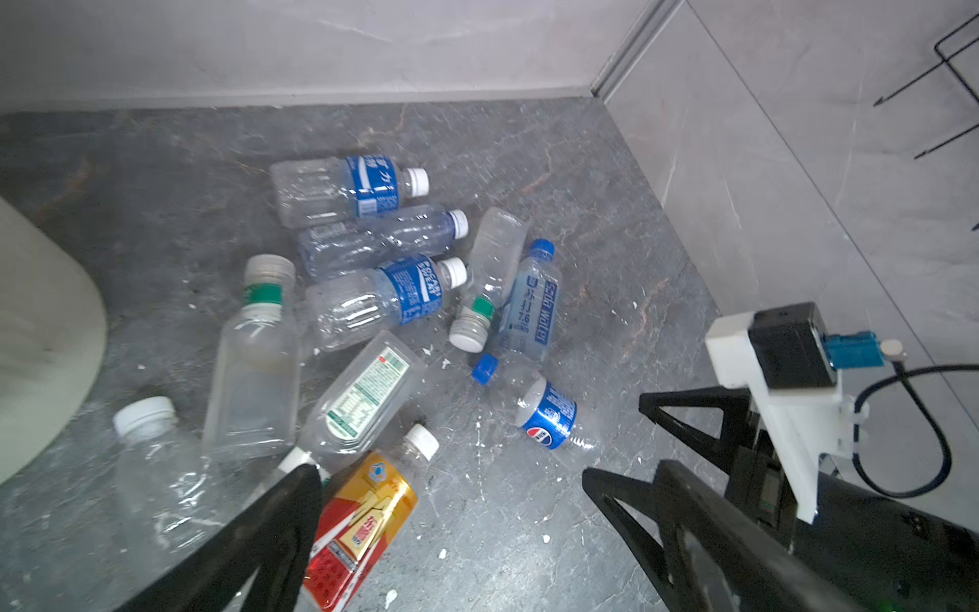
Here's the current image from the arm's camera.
In the end effector's own frame, reaching the orange-red bottle at column 365, row 519 takes a move of 9.4 cm to the left, 17.8 cm down and 10.2 cm forward.
